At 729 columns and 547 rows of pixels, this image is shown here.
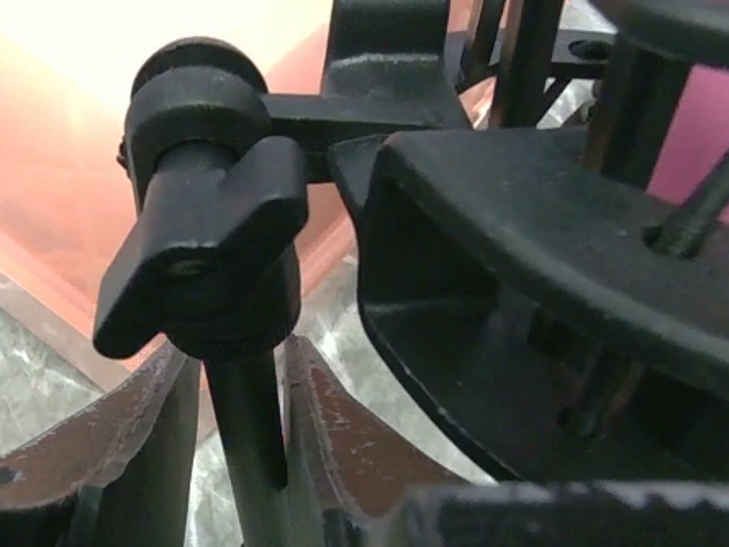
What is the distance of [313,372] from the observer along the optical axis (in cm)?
11.5

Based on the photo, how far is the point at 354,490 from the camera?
0.07 meters

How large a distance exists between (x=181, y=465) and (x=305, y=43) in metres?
0.12

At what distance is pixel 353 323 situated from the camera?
389mm

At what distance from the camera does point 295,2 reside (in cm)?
19.3

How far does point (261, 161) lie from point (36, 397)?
0.951 feet

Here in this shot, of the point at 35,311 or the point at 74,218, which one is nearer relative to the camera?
the point at 74,218

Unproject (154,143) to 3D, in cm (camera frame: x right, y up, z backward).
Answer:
(-2.9, 1.8, -9.5)

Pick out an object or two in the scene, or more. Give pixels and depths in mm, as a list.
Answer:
- stand (248, 434): 116 mm

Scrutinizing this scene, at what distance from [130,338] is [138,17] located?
0.12m

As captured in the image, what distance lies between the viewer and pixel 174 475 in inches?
4.17

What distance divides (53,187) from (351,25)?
0.12 metres

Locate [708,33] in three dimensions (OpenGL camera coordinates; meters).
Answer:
(0.030, 0.022, -0.067)

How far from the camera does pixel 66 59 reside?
0.557 feet

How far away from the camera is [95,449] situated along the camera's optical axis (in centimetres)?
8.2

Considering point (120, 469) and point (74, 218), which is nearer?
point (120, 469)

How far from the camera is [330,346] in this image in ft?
1.24

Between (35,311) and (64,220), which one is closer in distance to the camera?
(64,220)
